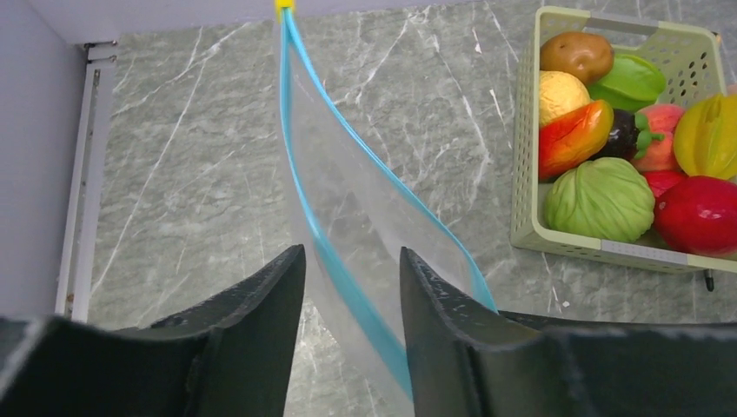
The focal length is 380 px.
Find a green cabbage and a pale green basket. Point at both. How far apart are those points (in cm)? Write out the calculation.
Green cabbage: at (600, 200), depth ≈ 35.6 cm
Pale green basket: at (679, 47), depth ≈ 45.1 cm
Offset across the image ≈ 24.5 cm
Depth offset = 45.1 - 35.6 = 9.5 cm
Straight-line distance = √(offset across the image² + depth offset²) = √(24.5² + 9.5²) = 26.3 cm
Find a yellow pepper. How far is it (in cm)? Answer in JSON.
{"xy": [705, 138], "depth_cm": 36.2}
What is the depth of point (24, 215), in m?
0.409
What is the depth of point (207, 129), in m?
0.473
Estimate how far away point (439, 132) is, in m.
0.477
